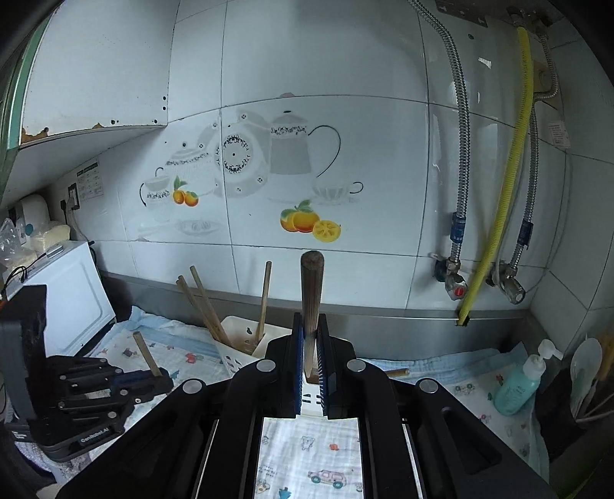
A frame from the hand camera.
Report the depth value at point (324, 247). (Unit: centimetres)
39.4cm
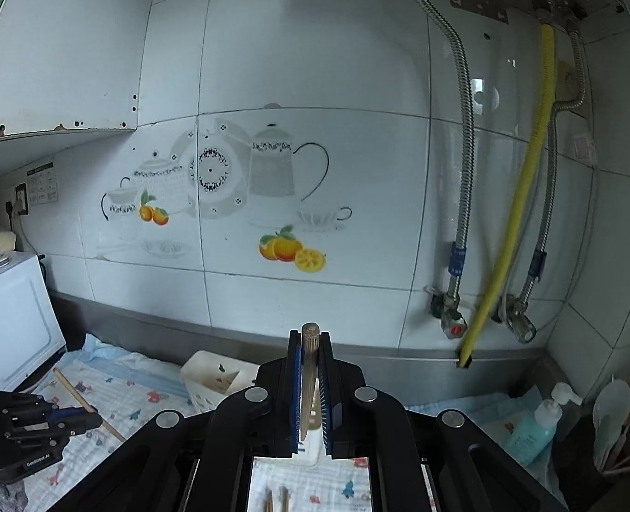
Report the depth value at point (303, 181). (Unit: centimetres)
38.1cm
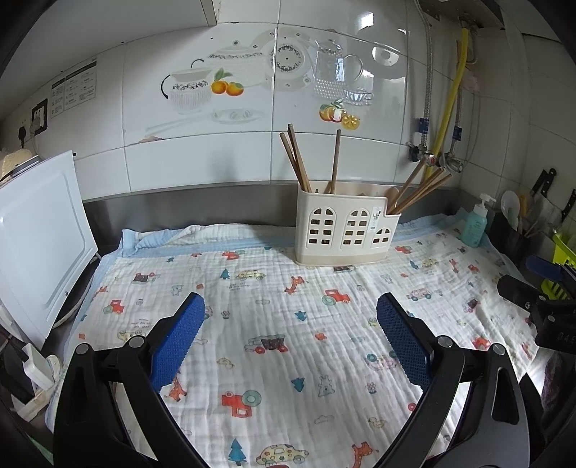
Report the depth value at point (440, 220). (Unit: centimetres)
60.1cm
